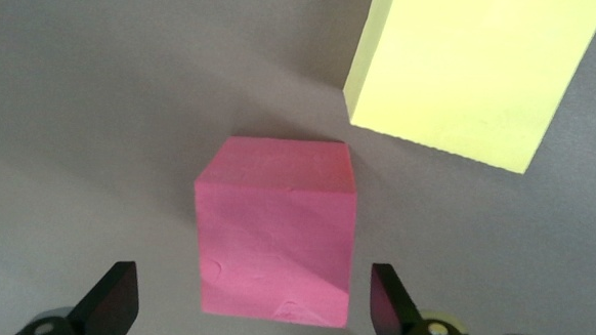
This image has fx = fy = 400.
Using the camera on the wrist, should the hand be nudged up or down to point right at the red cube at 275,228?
up

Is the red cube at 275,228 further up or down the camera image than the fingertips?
up

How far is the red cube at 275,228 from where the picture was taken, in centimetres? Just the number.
14.7

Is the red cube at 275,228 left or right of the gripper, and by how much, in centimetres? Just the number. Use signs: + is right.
0.9

